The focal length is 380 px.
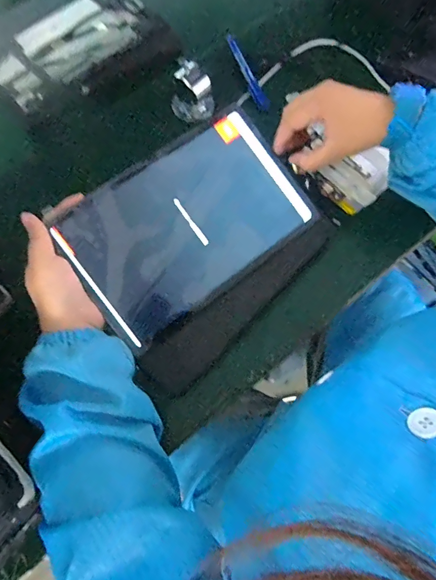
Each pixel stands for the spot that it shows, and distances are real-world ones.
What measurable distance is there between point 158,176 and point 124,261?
0.091m

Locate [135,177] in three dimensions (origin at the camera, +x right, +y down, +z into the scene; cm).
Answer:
(-8.0, -11.0, 36.6)

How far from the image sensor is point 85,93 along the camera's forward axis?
48.9cm

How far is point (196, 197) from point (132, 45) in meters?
0.306

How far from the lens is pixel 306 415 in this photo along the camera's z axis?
29.9cm

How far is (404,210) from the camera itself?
0.456 m

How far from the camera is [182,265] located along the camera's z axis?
37.3cm

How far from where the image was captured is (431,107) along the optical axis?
34.9cm

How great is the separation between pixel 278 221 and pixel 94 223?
185 millimetres

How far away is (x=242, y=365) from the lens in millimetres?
436

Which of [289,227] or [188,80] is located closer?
[289,227]

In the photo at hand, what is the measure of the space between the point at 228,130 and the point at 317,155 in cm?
9.6

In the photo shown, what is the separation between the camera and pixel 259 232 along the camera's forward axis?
390mm

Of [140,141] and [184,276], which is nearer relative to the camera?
[184,276]

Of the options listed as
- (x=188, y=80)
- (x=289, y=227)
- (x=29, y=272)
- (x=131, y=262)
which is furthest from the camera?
(x=188, y=80)

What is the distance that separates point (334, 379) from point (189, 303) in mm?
153

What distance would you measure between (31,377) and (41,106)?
1.170 feet

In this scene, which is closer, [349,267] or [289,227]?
[289,227]

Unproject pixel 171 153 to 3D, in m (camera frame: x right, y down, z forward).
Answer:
(-0.047, -0.137, 0.378)

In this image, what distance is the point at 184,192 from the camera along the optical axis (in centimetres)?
37.7

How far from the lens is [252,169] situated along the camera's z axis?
397 millimetres

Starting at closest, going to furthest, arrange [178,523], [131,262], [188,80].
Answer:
[178,523] < [131,262] < [188,80]

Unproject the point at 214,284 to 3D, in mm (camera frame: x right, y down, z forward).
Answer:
(-3, -6, 379)
